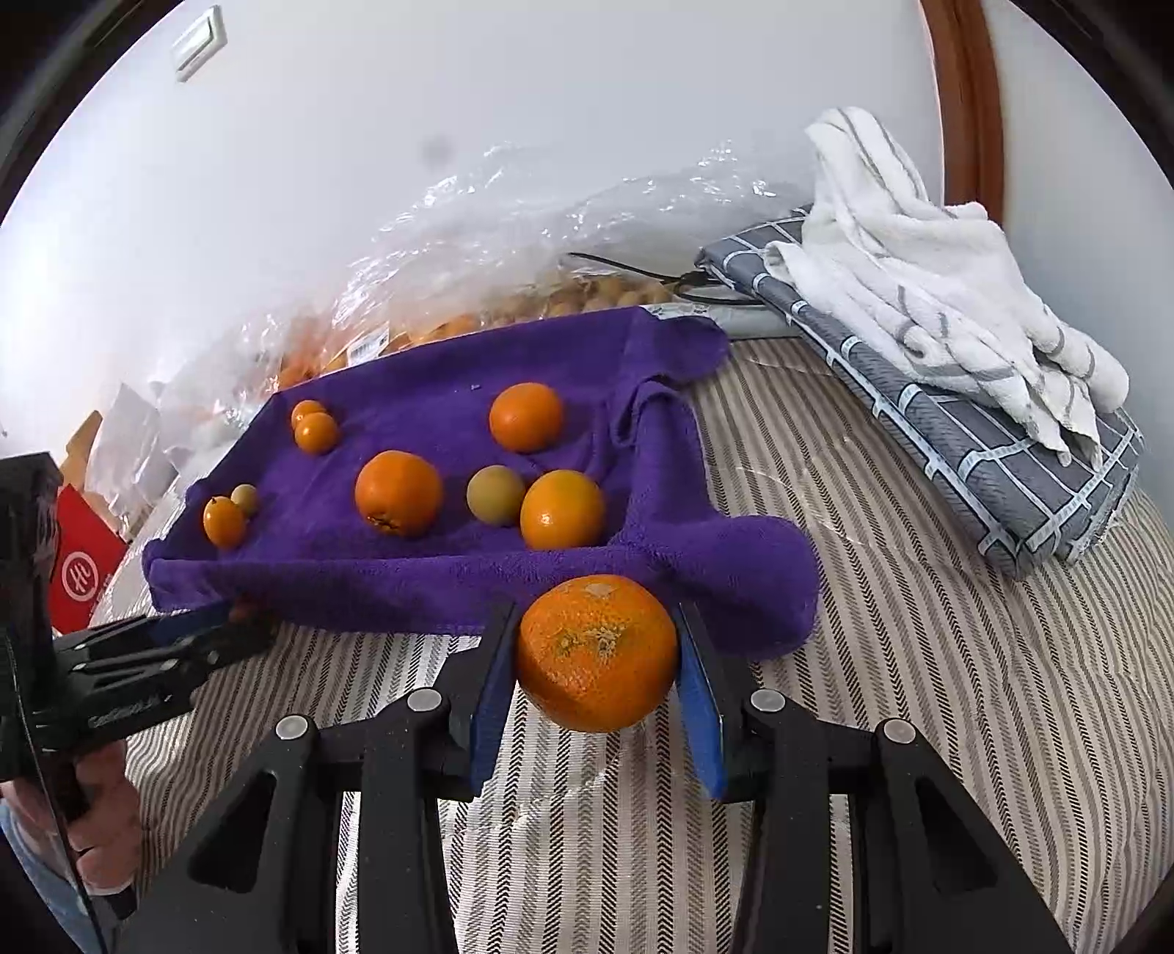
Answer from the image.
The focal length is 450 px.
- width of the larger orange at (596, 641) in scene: 3.7 centimetres
